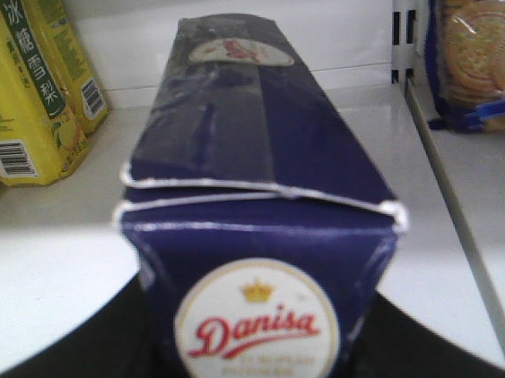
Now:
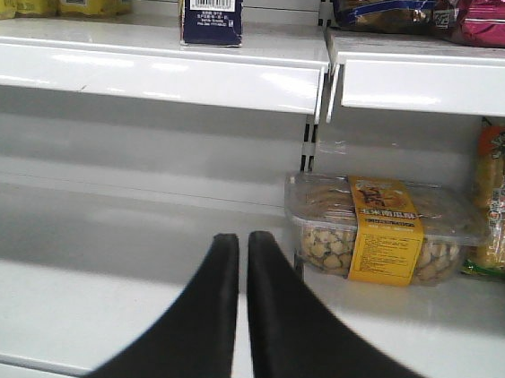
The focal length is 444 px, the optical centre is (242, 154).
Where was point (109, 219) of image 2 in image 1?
hidden
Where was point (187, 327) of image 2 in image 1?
on the gripper
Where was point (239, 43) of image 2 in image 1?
out of view
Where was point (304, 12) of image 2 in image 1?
[368, 66]
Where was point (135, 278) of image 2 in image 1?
out of view
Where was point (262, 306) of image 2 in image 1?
on the gripper
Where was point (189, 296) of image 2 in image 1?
on the gripper
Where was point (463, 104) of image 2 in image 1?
out of view
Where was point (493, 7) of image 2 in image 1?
out of view
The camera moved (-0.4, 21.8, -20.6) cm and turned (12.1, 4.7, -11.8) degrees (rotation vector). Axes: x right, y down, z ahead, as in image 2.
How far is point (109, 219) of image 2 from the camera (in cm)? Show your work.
Same point in image 1: hidden, so can't triangulate
Estimated depth ≈ 67.9 cm
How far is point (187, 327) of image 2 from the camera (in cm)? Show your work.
Same point in image 1: it moves with the camera, so can't triangulate
Estimated depth ≈ 7.4 cm
